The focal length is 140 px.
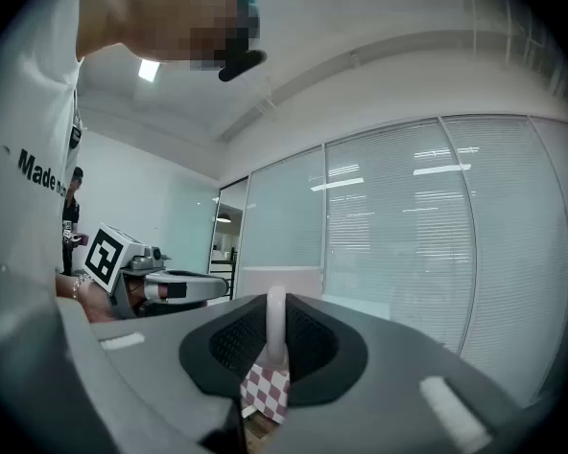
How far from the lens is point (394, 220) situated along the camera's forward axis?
0.904 metres

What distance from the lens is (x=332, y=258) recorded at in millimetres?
1136

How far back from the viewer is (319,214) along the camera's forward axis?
1282 millimetres

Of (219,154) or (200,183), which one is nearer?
(200,183)

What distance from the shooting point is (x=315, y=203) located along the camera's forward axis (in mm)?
1326

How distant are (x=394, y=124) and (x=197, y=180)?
9.586 feet

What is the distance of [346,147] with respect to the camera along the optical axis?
123.5 centimetres

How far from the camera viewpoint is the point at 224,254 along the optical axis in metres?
2.613

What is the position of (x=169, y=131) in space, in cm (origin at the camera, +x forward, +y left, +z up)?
(195.7, 211.0, 177.2)

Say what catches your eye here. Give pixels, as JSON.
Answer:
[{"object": "pale handle", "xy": [275, 322]}]

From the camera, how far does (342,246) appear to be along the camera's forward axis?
1110 mm

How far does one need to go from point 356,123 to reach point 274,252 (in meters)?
1.579

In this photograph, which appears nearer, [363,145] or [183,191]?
[363,145]

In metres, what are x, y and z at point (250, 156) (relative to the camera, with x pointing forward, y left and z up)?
(2.169, 0.531, 1.140)

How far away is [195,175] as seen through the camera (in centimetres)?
230.9

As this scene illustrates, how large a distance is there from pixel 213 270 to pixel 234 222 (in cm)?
101.4

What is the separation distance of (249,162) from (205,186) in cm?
101.0

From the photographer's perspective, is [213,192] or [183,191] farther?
[213,192]
